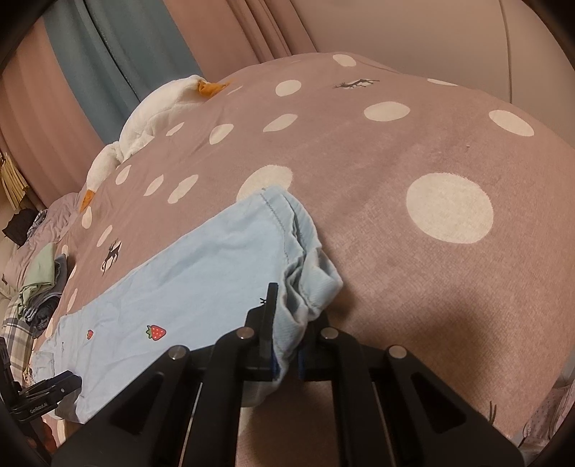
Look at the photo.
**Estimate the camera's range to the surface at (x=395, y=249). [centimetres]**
12.3

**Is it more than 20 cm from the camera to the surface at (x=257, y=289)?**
No

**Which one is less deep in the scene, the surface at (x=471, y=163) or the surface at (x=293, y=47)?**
surface at (x=471, y=163)

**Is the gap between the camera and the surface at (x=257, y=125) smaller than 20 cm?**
No

